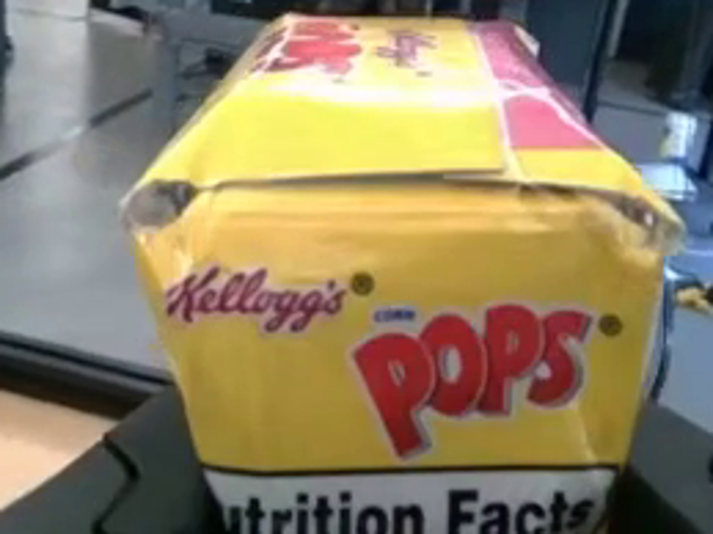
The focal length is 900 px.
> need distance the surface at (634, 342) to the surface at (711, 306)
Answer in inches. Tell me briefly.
Looks like 112.2 inches.
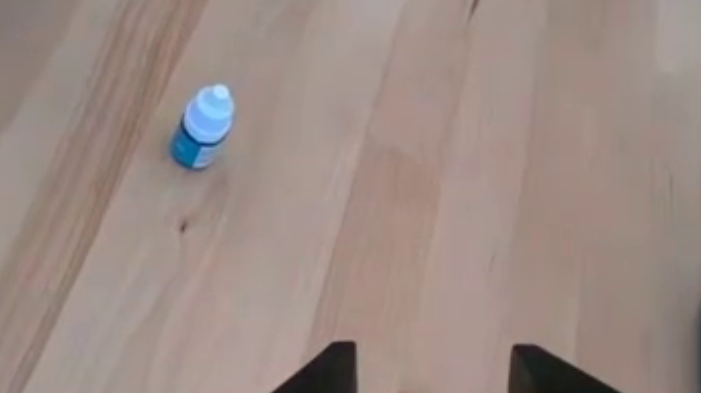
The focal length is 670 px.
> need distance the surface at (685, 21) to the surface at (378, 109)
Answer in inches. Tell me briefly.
Looks like 11.9 inches.
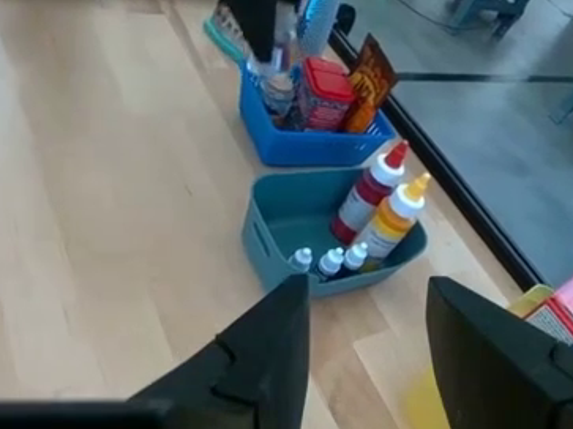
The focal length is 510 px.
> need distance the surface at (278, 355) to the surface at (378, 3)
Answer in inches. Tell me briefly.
Looks like 139.2 inches.
